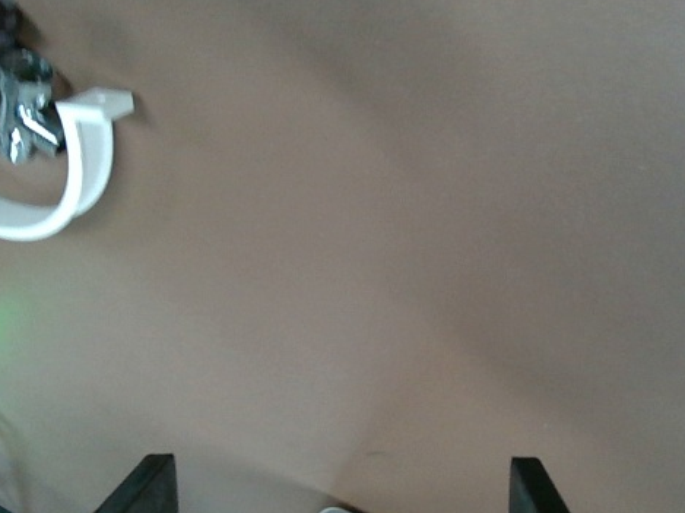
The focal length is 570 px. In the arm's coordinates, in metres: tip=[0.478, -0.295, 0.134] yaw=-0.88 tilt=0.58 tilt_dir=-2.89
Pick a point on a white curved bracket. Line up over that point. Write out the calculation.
White curved bracket: pixel (89, 113)
Going straight down, the gripper lands at: (433, 241)
Gap right in the image ≈ -0.159 m
Gap up in the image ≈ 0.060 m
Image right, in the arm's axes = (cos(yaw), sin(yaw)) = (cos(-0.88), sin(-0.88)) = (0.637, -0.771)
Image up, in the arm's axes = (-sin(yaw), cos(yaw)) = (0.771, 0.637)
Move = gap right × image right + gap up × image up = -0.159 × (0.637, -0.771) + 0.060 × (0.771, 0.637) = (-0.055, 0.161) m
Target = tip + move = (0.478, -0.295) + (-0.055, 0.161) = (0.423, -0.134) m
Distance to move = √((-0.055)² + 0.161²) = 0.170 m
Lined up to begin with (within 0.02 m)? 0.170 ≥ 0.02, so no
